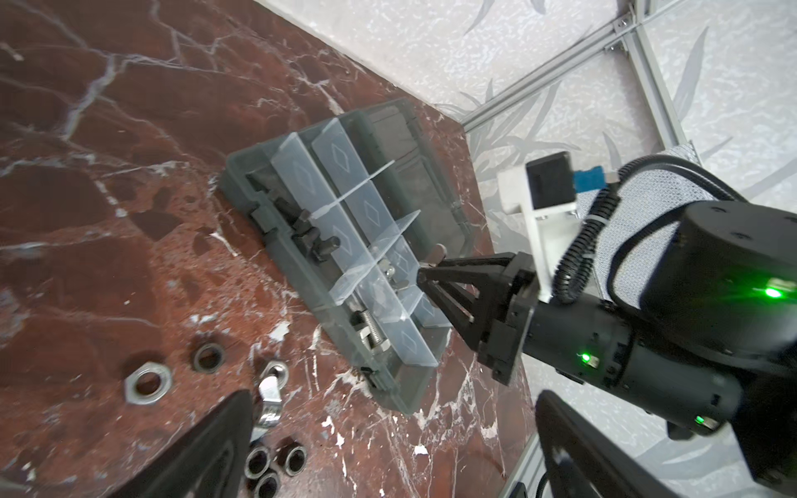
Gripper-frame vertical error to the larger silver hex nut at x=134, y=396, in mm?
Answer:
74 millimeters down.
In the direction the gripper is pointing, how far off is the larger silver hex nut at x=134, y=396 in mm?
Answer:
Approx. 62 millimeters.
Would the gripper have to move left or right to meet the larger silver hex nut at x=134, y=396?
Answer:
Left.
